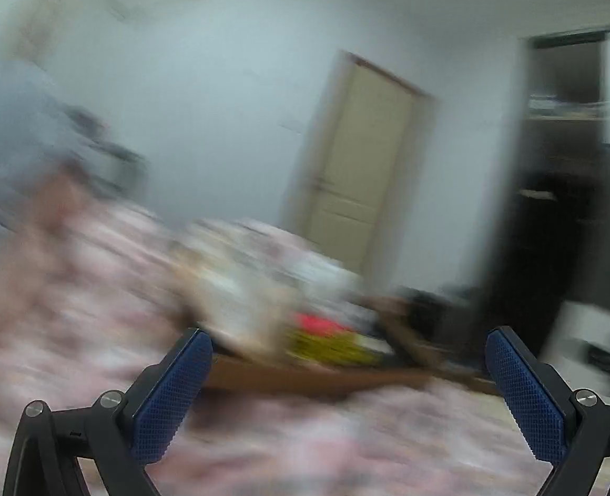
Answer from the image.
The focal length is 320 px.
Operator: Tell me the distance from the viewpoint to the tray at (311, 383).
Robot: ~26 centimeters
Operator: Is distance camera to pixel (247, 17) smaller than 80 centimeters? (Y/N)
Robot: N
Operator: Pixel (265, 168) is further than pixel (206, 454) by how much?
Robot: ~204 centimeters
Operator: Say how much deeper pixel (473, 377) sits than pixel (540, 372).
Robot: ~109 centimeters
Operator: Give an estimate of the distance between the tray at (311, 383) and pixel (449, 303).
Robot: ~133 centimeters
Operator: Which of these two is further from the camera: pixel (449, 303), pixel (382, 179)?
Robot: pixel (382, 179)
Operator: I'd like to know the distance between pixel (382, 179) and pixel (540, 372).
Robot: ~260 centimeters
